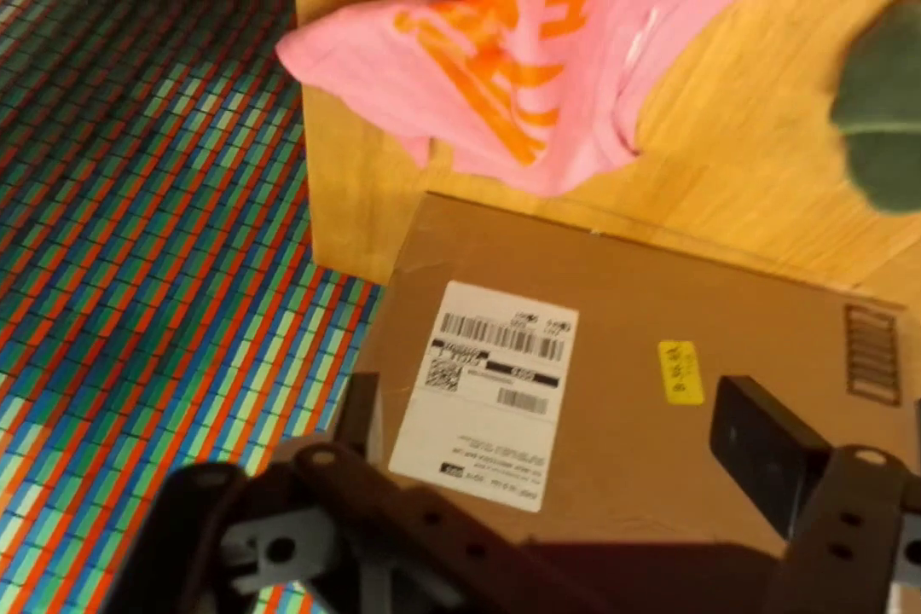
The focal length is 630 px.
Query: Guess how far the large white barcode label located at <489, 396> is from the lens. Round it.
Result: 17 in
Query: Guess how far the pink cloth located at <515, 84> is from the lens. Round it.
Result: 13 in
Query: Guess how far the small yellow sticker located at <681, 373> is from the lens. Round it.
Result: 17 in
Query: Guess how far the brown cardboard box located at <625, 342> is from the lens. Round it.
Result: 18 in
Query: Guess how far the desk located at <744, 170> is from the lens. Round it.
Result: 17 in
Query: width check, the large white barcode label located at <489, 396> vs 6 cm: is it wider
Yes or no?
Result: Yes
